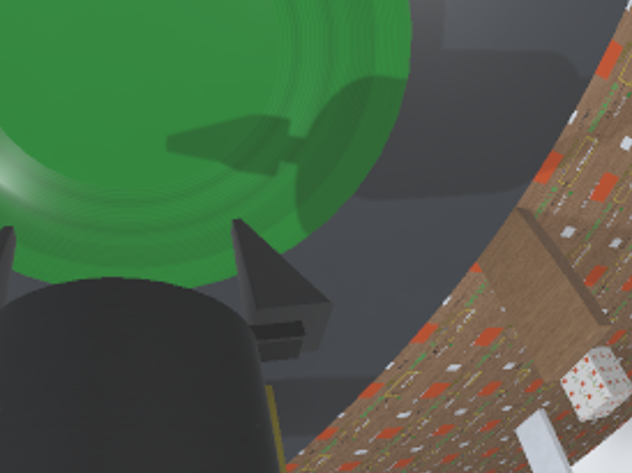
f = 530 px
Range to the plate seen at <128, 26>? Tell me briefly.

Roughly 16.5 cm from the viewpoint.

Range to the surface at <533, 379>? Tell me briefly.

Roughly 250.7 cm from the viewpoint.

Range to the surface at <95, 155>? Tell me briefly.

Roughly 19.6 cm from the viewpoint.

